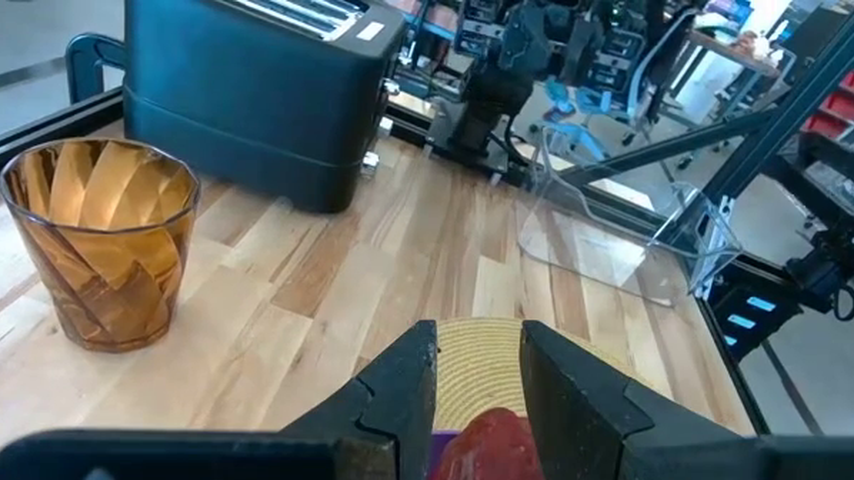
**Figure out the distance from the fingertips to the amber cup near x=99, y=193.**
11.8 inches

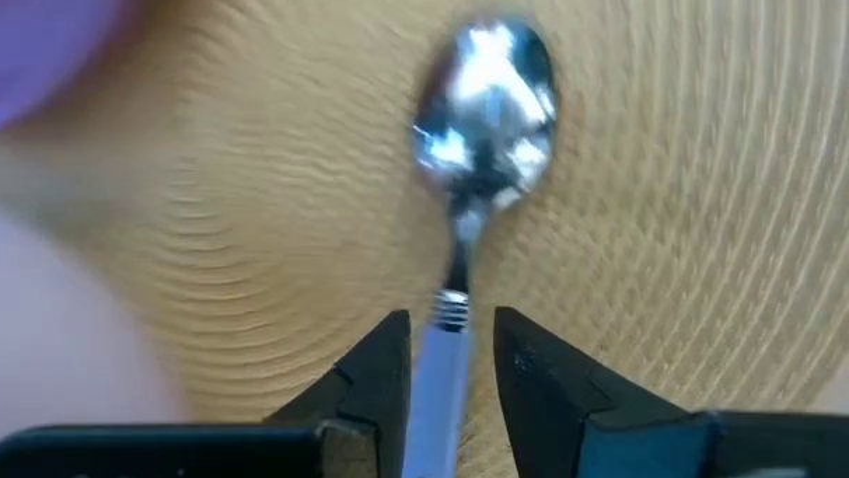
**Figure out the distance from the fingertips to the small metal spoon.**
2.0 inches

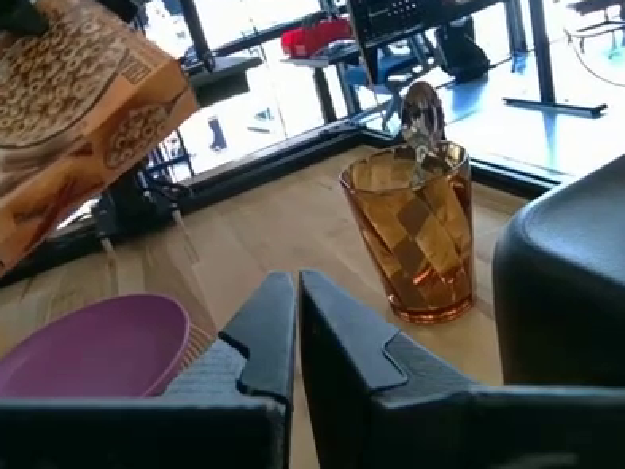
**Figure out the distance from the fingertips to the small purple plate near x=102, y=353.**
15.5 inches

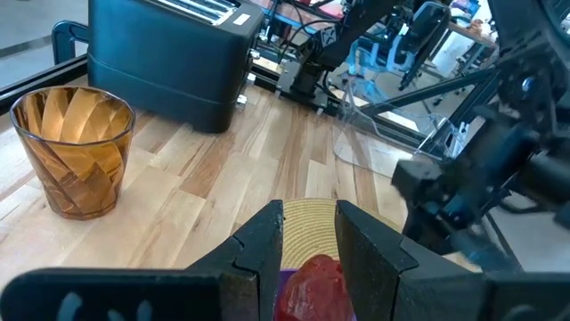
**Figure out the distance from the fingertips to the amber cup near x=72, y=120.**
11.8 inches

